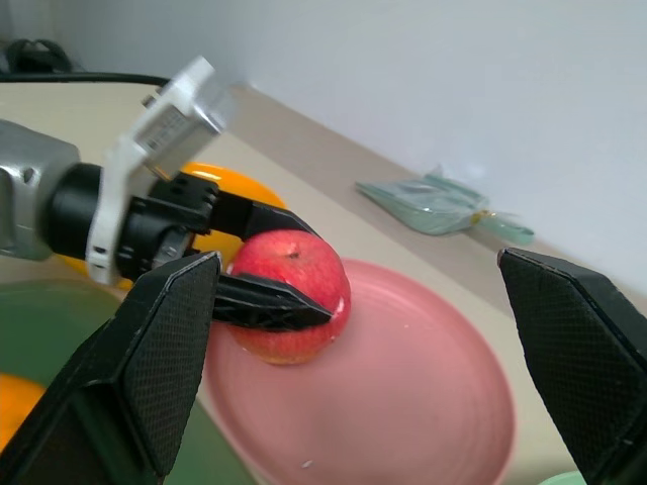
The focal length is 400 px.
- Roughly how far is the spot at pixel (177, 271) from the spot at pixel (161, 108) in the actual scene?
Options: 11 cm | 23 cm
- 11 cm
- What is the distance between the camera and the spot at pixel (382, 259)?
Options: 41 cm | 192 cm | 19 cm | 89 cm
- 41 cm
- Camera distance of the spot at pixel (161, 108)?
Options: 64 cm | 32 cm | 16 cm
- 16 cm
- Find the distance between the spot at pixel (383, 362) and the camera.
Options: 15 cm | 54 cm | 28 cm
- 28 cm
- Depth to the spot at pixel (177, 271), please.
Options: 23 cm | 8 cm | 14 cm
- 8 cm
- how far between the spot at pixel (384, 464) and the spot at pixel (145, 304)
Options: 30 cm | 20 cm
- 20 cm
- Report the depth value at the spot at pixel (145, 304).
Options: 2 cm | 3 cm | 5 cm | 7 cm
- 7 cm
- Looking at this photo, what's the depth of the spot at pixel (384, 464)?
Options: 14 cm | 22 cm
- 22 cm
